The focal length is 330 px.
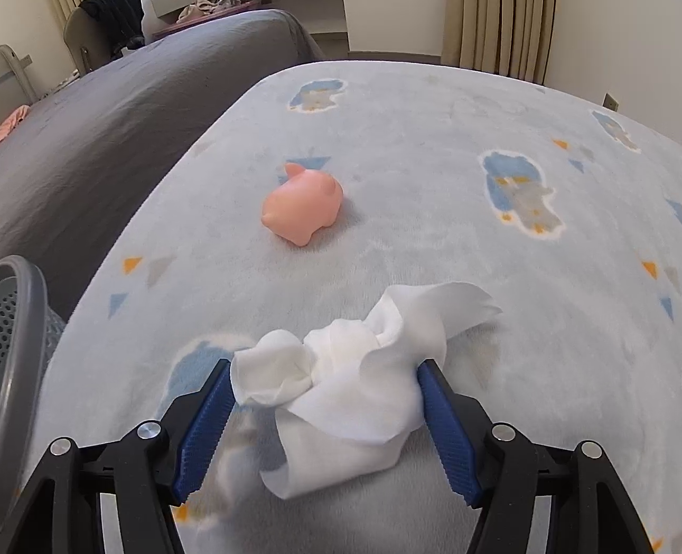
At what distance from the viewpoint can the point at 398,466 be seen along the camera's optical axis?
10.5 cm

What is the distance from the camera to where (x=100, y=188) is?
36.7 cm

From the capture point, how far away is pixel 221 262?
0.556ft

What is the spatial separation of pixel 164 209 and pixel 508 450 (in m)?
0.238

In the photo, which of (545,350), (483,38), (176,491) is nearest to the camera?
(176,491)

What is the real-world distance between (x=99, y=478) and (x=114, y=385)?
9.4 centimetres

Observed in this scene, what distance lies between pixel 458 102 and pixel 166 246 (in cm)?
27.8

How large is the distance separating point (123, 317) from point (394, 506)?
0.167 meters

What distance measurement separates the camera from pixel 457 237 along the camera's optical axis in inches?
6.54

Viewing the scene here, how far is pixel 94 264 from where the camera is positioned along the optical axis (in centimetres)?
37.7

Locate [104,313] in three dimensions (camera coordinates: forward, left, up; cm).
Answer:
(15.6, 14.2, -2.0)

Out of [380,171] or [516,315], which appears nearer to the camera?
[516,315]

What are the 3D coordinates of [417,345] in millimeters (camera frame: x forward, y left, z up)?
(109, -27, -24)

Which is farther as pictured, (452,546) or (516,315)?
(516,315)

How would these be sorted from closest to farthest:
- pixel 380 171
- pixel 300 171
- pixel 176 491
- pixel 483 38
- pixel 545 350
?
pixel 176 491 < pixel 545 350 < pixel 300 171 < pixel 380 171 < pixel 483 38

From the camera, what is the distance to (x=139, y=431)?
66 mm

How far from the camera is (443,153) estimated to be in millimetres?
212

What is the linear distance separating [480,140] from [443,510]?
0.796 ft

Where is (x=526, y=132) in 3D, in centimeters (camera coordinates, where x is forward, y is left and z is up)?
(22.9, -16.2, 12.6)

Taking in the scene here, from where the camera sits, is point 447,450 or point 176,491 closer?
point 176,491

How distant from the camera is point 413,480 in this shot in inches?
3.99

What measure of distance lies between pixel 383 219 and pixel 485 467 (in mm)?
138

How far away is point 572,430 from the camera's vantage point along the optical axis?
0.333ft
